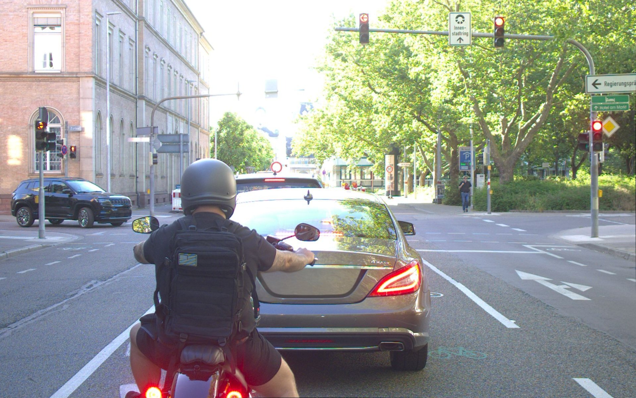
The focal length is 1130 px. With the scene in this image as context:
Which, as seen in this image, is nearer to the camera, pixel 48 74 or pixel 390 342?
pixel 390 342

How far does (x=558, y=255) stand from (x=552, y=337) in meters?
13.4

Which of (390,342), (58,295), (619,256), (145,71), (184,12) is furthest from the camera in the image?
(184,12)

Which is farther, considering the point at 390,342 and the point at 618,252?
the point at 618,252

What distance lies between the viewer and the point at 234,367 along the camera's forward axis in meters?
4.95

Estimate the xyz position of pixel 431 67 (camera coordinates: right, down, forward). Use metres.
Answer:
(6.18, -6.78, 60.65)

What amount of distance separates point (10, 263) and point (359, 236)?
14.7m

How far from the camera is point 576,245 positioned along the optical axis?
2775 cm

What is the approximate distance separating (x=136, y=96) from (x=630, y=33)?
24204 millimetres

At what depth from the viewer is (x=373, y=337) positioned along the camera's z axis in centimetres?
782

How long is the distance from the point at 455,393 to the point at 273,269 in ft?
11.3

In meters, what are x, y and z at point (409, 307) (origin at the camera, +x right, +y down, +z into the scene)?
(0.66, 0.79, 8.01)

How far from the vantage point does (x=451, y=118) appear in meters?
69.2

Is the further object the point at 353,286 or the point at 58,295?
the point at 58,295

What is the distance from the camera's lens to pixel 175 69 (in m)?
70.5

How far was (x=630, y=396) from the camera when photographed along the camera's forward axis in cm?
814

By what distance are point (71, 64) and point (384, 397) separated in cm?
4275

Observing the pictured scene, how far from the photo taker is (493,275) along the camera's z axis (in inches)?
728

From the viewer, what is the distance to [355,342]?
7.81 metres

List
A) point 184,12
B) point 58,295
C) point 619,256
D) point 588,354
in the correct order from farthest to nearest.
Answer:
point 184,12 > point 619,256 > point 58,295 > point 588,354

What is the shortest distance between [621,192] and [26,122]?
26.9m

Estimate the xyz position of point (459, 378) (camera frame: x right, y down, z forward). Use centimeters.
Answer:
(112, 141, 883)

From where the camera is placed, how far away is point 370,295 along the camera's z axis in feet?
26.1
